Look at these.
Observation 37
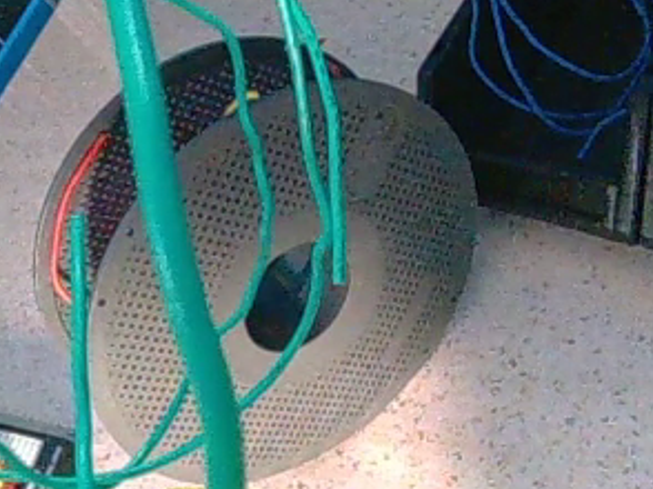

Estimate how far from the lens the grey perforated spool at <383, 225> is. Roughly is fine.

39 cm

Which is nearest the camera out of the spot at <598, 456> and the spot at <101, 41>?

the spot at <598, 456>

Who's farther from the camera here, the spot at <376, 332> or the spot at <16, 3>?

the spot at <16, 3>

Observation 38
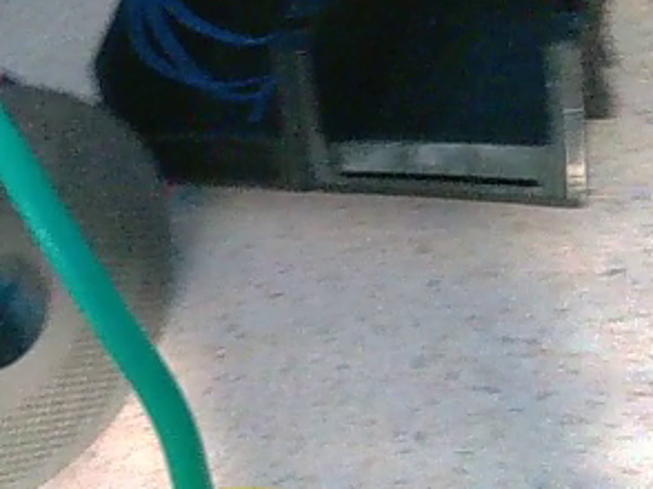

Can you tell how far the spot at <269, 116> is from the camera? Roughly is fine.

46 cm

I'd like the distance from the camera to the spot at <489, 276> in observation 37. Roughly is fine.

47 cm

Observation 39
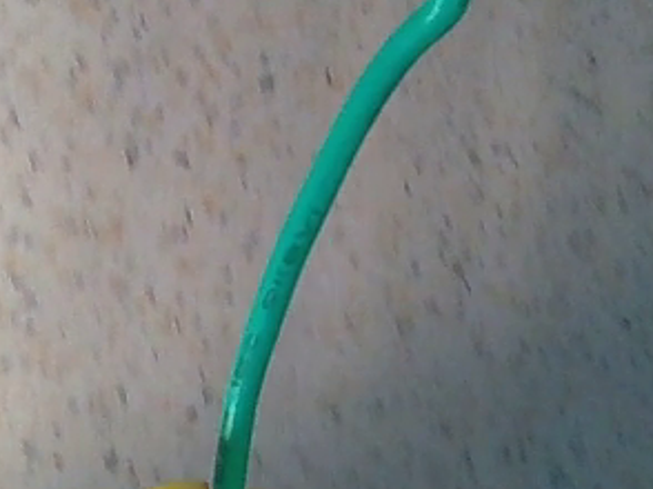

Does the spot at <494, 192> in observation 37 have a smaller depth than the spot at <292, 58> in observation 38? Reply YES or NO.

NO

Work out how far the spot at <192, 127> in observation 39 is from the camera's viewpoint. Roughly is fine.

21 cm

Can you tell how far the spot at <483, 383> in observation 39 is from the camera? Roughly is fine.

23 cm

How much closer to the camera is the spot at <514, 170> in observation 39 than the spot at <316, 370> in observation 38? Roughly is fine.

17 cm

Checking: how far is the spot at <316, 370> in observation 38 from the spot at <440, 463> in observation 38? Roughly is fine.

7 cm

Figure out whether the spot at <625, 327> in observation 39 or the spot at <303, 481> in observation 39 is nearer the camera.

the spot at <303, 481> in observation 39

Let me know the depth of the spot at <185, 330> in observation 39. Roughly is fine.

20 cm

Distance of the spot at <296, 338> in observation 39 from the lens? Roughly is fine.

21 cm

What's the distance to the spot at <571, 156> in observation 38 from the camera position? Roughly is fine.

34 cm

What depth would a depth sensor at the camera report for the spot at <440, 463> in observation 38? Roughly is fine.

36 cm

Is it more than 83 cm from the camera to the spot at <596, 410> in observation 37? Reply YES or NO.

NO

